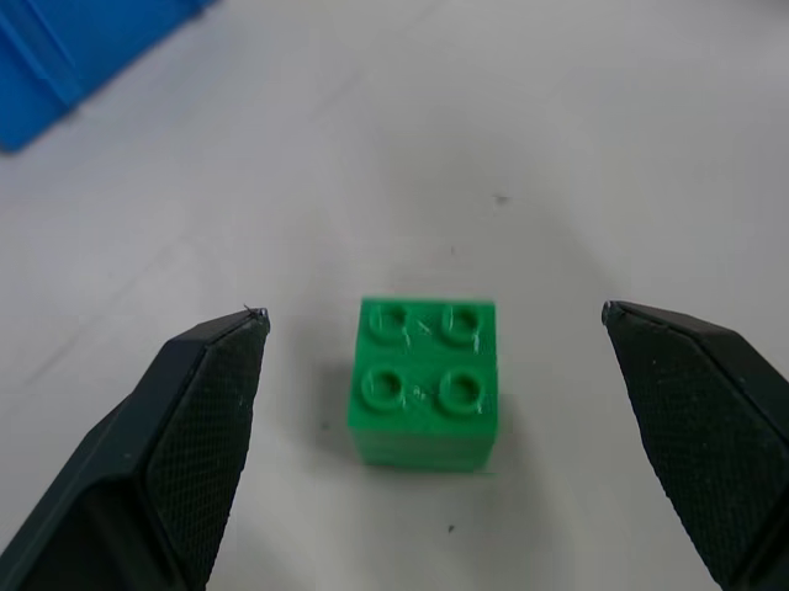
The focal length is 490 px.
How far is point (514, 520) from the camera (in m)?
0.125
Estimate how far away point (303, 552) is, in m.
0.124
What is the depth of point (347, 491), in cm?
13.1
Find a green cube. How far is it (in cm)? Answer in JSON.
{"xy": [427, 383], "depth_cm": 11.3}
